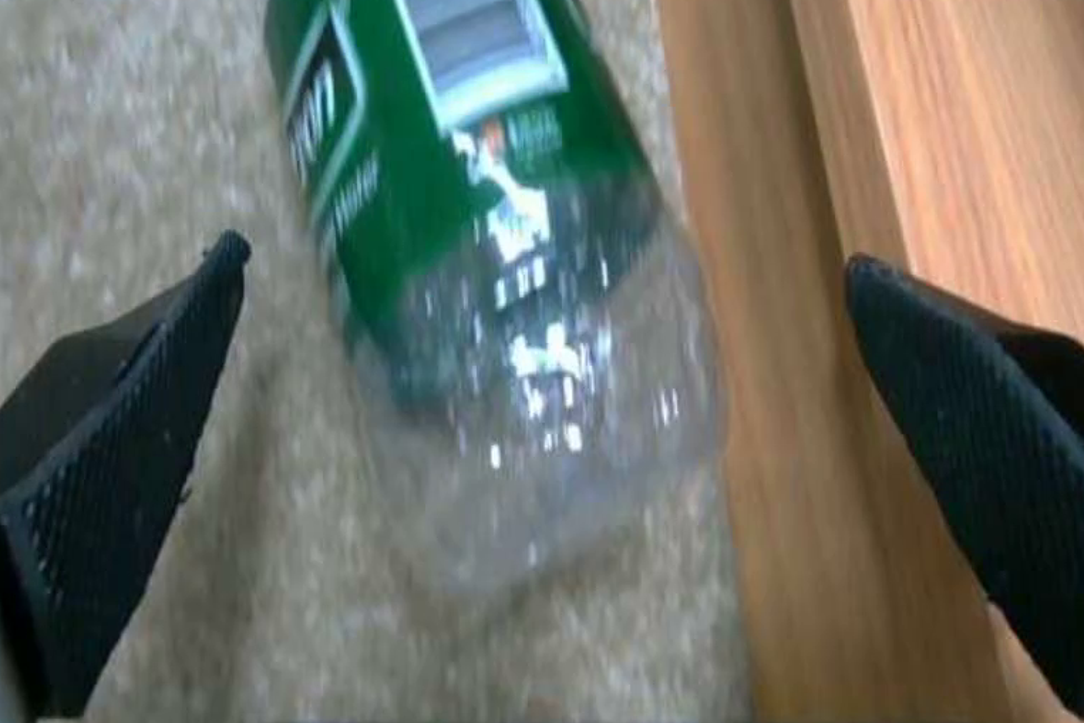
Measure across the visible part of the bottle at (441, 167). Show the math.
Physical span ≈ 5.4 cm
Edge pixels: (306, 202), (628, 120)
Apparent span = sqrt((628 - 306)^2 + (202 - 120)^2) = 332 px
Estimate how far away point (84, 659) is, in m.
0.08
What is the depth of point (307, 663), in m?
0.13
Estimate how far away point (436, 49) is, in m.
0.10
